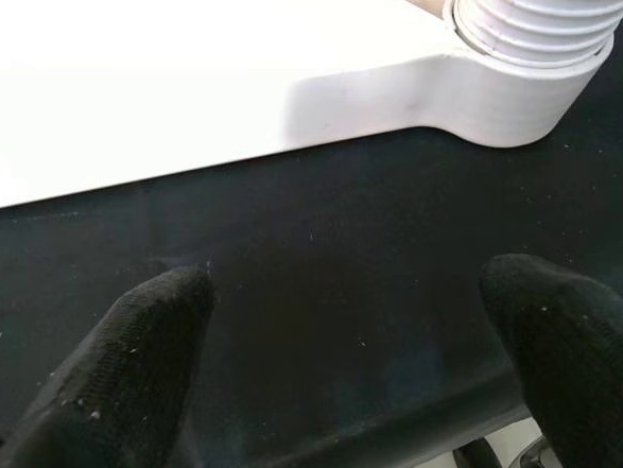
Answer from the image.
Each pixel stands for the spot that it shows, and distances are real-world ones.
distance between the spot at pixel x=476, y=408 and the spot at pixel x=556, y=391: 3.8 in.
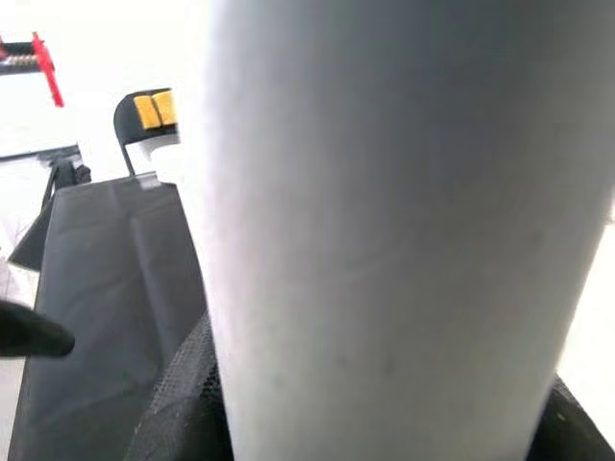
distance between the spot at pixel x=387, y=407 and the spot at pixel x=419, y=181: 1.3 in.
